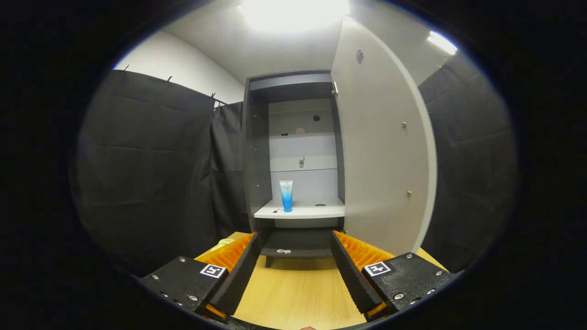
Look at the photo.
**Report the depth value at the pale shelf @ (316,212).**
The camera depth at the pale shelf @ (316,212) is 49.9 centimeters.

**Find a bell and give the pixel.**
I can't tell, because I don't see any bell.

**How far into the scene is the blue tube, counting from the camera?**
From the viewpoint of this photo, the blue tube is 52.6 centimeters away.

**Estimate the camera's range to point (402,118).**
Point (402,118) sits 14.1 centimeters from the camera.

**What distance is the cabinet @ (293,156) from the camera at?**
The picture puts the cabinet @ (293,156) at a depth of 74.9 centimeters.

